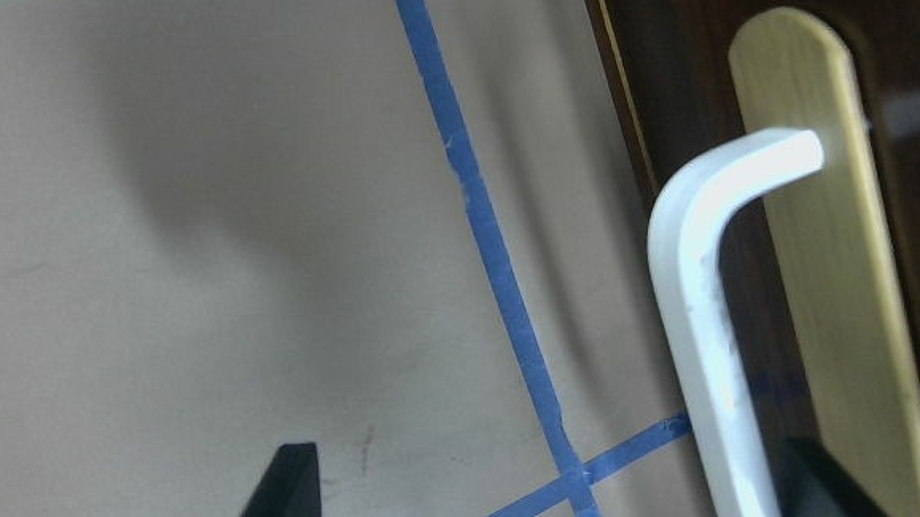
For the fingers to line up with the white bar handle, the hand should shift 3 cm to the right.
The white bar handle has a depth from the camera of 16 cm.
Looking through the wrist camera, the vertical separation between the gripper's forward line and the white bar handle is 6 cm up.
